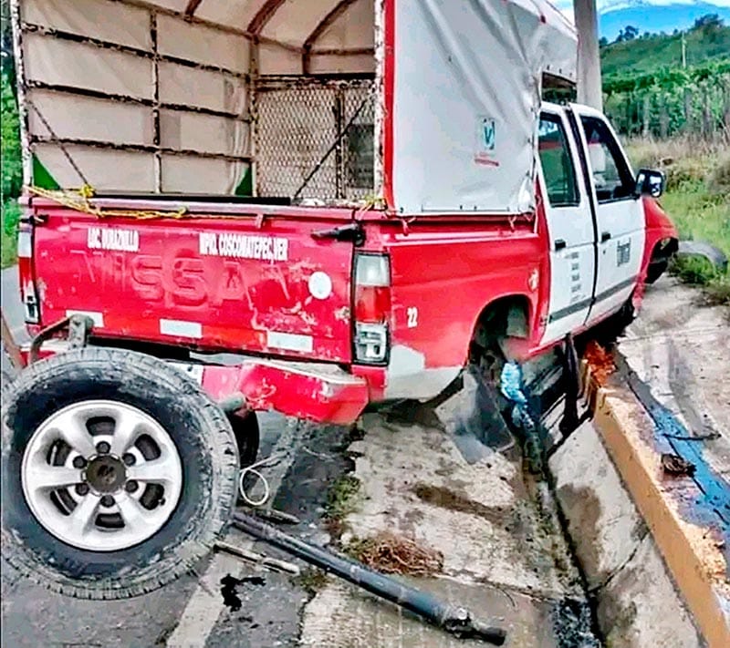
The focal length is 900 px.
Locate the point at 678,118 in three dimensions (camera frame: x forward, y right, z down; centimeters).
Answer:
(459, 160, -106)

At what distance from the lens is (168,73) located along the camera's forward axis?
640 centimetres

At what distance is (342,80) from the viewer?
782 centimetres

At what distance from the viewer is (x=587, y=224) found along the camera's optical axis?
545cm

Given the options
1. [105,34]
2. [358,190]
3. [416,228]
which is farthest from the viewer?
[358,190]

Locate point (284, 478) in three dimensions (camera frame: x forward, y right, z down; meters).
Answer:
(4.96, -0.45, 0.86)

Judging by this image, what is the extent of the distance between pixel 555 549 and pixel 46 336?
2.66 m

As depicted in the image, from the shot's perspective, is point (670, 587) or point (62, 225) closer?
point (670, 587)

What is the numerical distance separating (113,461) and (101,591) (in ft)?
1.41

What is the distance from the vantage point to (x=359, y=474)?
5.08 meters

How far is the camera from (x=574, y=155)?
5520 mm

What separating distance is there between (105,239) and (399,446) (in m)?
2.35

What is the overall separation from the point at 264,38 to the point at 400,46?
4413mm

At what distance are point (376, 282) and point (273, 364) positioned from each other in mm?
561

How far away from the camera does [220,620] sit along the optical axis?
11.3 feet

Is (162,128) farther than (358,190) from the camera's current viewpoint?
No

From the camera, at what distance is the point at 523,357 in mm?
5062

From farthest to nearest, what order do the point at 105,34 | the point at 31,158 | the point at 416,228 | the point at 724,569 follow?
1. the point at 105,34
2. the point at 31,158
3. the point at 416,228
4. the point at 724,569

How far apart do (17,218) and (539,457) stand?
11.1 feet

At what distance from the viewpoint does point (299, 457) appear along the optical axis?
5.25 meters

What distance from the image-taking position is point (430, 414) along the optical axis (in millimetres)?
6020

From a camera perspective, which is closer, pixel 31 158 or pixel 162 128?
pixel 31 158

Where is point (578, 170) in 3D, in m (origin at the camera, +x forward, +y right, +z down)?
(5.53, 1.32, -0.94)
